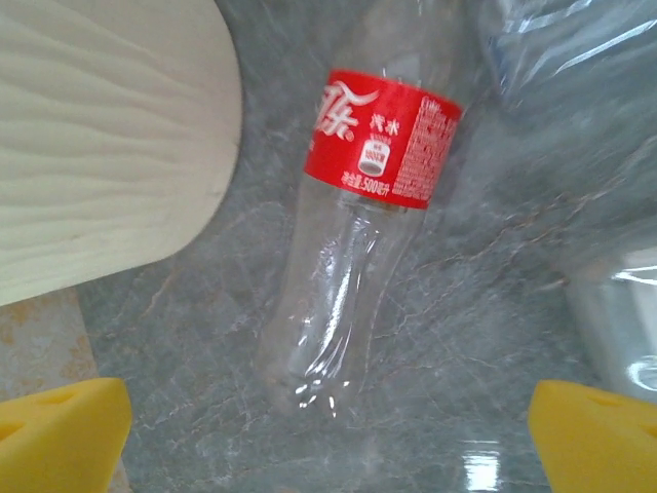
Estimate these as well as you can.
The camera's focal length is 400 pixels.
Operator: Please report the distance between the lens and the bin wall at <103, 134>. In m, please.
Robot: That's 0.169 meters.
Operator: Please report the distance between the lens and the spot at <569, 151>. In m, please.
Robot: That's 0.182 meters.
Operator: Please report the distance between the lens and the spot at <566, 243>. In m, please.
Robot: That's 0.187 meters.
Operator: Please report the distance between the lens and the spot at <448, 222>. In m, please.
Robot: That's 0.209 meters.
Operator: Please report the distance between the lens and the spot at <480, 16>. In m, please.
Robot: That's 0.146 meters.
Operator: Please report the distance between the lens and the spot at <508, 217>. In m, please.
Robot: That's 0.196 meters.
